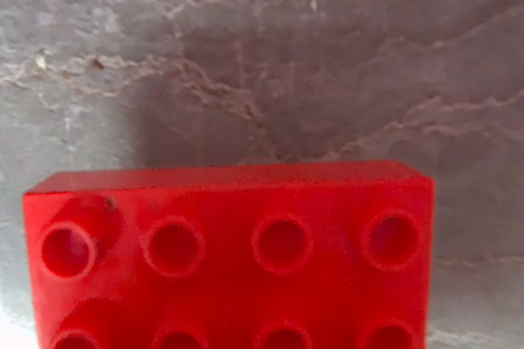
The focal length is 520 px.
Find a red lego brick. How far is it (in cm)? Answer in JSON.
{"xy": [244, 273], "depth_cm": 8.2}
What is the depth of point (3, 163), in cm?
11.9
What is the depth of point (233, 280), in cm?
8.3
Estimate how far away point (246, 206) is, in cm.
8.1
